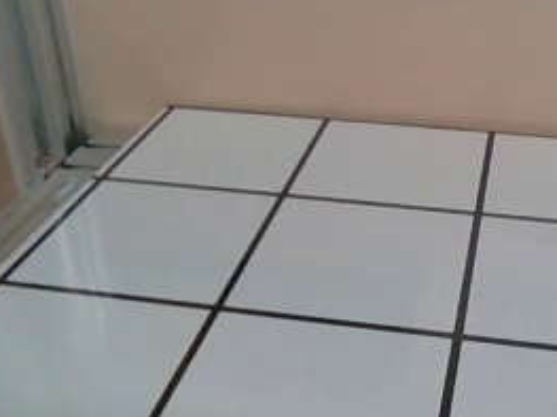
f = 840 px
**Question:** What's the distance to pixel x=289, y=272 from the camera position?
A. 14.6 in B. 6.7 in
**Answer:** A

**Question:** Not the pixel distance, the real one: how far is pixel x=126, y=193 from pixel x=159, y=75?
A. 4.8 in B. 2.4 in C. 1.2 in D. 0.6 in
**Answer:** A

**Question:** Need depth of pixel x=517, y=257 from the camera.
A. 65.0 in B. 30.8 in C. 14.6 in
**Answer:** C

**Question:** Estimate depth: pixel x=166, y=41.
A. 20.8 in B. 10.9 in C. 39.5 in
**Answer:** A

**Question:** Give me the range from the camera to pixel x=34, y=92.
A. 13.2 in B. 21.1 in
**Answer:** B

